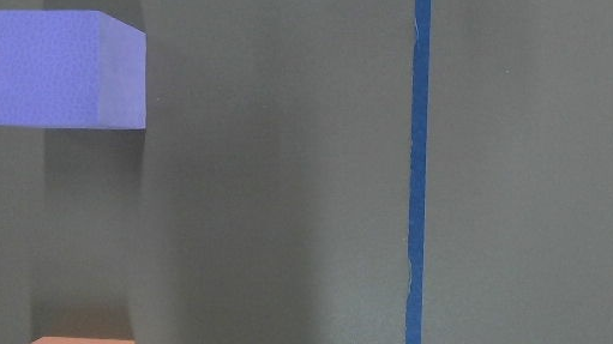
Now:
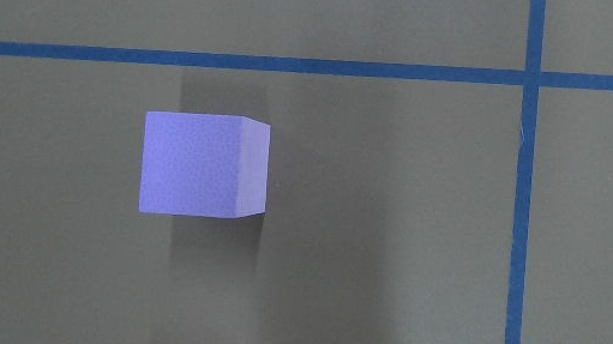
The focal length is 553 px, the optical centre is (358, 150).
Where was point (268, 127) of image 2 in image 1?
[142, 34]
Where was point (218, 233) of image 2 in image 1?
[96, 154]
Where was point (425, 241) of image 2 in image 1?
[320, 149]
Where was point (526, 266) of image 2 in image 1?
[426, 168]
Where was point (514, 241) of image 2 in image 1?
[412, 143]
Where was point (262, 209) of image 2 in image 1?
[140, 124]
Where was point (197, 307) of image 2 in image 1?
[78, 236]
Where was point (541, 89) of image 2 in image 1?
out of view
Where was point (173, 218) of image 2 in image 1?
[42, 138]
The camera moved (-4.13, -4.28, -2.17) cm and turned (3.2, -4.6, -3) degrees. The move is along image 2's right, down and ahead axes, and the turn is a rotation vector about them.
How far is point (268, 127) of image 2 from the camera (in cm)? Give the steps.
Match in image 1: (142, 34)
Lens distortion: small
Without the rotation = (142, 34) rotated by (-3.2, 4.6, 3) degrees = (199, 59)
Parallax in x = 199 - 268 = -69 px
Pixels from centre = 199 - 358 = -159 px
Depth = (focal length * move right - pixels from centre * move ahead) / parallax = (553 * (-4.13) - (-159) * (-2.17)) / (-69) = (-2283.89 - 345.03) / (-69) = -2628.92 / (-69) = 38.1 cm
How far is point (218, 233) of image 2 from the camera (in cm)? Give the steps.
Match in image 1: (96, 154)
Lens distortion: small
Without the rotation = (96, 154) rotated by (-3.2, 4.6, 3) degrees = (148, 172)
Parallax in x = 148 - 218 = -70 px
Pixels from centre = 148 - 358 = -210 px
Depth = (focal length * move right - pixels from centre * move ahead) / parallax = (553 * (-4.13) - (-210) * (-2.17)) / (-70) = (-2283.89 - 455.7) / (-70) = -2739.59 / (-70) = 39.1 cm
